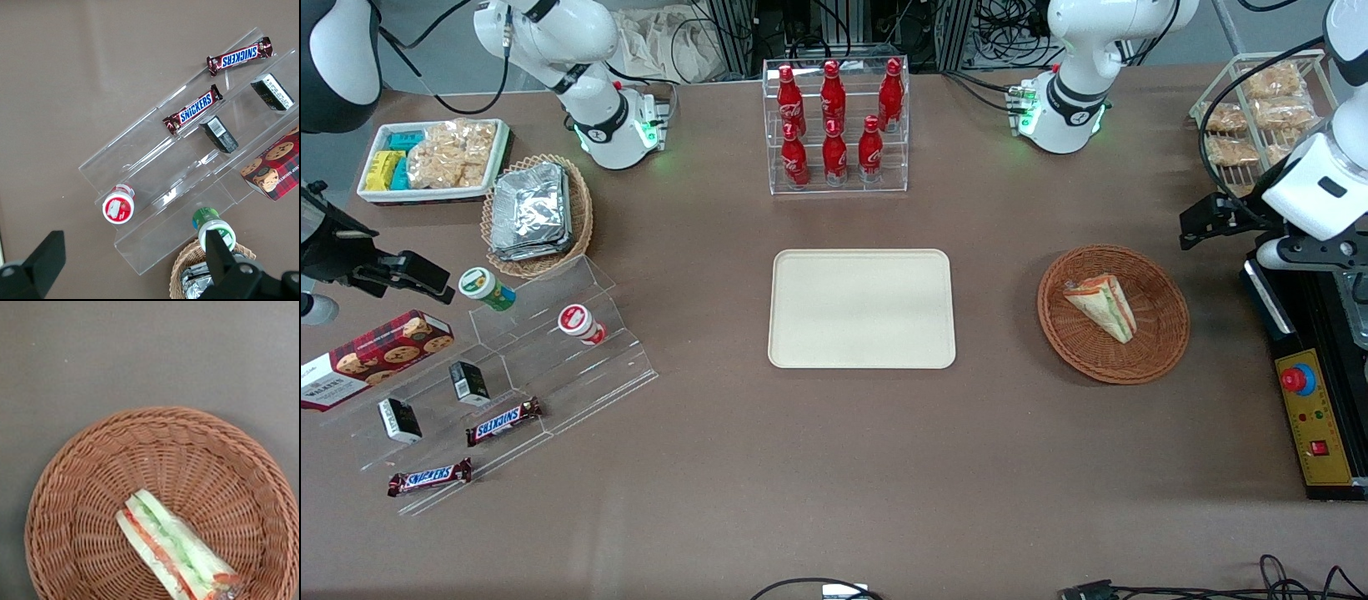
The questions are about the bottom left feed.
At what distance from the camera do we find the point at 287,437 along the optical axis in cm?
56.0

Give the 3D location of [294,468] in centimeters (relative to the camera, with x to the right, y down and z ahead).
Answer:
(16.2, 2.0, 56.2)

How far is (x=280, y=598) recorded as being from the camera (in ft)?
1.71

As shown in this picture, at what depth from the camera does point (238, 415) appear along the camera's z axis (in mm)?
565

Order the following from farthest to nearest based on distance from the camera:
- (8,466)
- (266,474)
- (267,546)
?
(8,466)
(267,546)
(266,474)

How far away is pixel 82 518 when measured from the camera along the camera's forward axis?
1.921 ft

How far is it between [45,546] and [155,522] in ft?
0.42

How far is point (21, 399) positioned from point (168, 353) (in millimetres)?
169

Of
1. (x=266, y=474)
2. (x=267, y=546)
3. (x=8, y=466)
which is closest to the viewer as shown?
(x=266, y=474)

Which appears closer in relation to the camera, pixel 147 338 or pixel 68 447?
pixel 68 447

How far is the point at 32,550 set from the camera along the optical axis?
55.2 centimetres

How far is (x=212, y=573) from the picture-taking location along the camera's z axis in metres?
0.47

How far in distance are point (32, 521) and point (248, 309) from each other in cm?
31.7

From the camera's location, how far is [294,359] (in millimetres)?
553

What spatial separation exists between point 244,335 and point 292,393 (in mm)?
80

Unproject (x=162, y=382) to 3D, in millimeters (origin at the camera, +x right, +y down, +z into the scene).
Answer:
(15, -72, 574)

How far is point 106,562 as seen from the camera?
1.924 ft

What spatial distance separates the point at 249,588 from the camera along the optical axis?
0.56 metres

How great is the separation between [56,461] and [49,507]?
0.175ft

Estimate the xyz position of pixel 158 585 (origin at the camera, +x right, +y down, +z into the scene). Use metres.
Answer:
(0.010, 0.156, 0.580)

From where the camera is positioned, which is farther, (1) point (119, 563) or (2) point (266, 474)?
(1) point (119, 563)

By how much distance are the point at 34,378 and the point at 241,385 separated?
0.22 meters

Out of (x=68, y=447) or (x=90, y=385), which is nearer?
(x=68, y=447)
